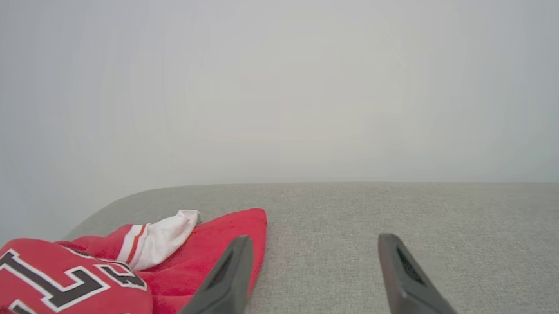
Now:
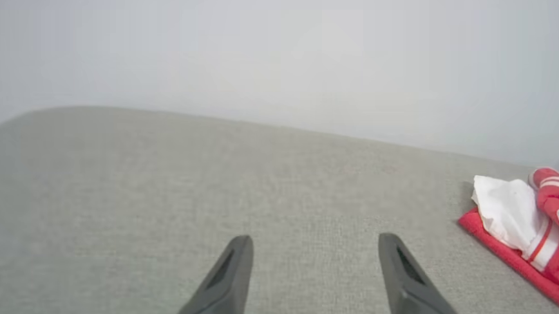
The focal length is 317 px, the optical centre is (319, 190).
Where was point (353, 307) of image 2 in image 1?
out of view
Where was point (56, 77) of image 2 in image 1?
[139, 165]
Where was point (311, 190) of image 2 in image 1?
[345, 241]
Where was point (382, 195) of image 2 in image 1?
[418, 238]
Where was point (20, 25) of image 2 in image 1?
[109, 129]
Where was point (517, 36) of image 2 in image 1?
[553, 53]
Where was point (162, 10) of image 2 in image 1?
[214, 99]
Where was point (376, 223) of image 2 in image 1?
hidden
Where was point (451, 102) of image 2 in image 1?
[496, 131]
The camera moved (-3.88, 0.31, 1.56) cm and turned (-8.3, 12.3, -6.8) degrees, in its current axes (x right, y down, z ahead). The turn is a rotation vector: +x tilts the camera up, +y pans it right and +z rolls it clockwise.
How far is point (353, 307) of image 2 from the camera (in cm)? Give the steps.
Same point in image 1: out of view, so can't triangulate
Estimated depth ≈ 21.6 cm
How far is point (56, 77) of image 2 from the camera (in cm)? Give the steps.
Same point in image 1: (139, 165)
Lens distortion: too large to triangulate
Estimated depth ≈ 50.3 cm
